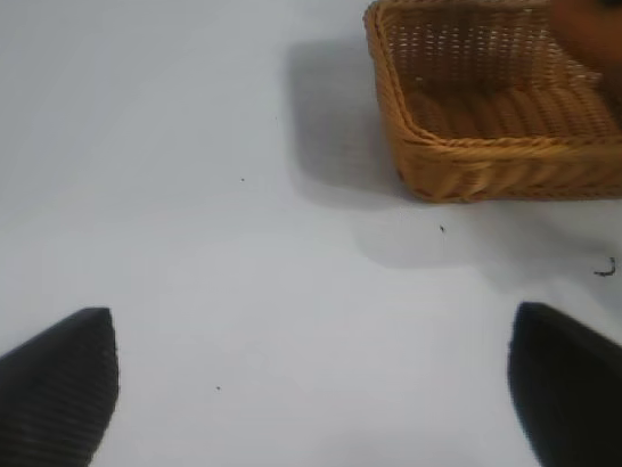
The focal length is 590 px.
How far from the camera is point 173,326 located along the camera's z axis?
15.73 inches

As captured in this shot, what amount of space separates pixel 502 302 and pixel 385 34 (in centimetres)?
23.9

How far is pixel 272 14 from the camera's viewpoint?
64.0 cm

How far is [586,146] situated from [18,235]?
16.24 inches

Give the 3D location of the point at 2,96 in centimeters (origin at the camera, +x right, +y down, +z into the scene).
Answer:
(-27.7, -12.3, 53.5)

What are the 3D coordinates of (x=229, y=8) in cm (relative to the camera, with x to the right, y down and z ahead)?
(-8.9, -24.6, 64.3)

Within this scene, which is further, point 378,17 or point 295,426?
point 378,17

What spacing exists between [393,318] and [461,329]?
1.88 inches

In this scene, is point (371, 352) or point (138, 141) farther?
point (138, 141)

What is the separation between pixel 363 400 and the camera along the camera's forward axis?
1.230 ft

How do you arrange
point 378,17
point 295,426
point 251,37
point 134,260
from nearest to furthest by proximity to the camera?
point 295,426 → point 134,260 → point 378,17 → point 251,37

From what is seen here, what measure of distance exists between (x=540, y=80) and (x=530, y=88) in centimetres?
1.3

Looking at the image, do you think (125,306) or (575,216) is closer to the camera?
(125,306)

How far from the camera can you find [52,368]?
9.8cm

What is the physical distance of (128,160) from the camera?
1.611 ft

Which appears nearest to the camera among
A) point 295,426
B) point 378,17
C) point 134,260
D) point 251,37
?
point 295,426

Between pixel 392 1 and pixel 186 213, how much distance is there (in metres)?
0.254

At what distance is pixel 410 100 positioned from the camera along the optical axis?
551 mm

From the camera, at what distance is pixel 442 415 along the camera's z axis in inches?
14.66

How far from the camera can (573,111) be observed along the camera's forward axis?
21.55 inches

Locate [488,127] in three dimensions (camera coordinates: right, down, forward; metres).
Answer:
(0.160, -0.096, 0.529)

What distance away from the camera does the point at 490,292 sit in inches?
16.99

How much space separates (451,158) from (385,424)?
7.12 inches
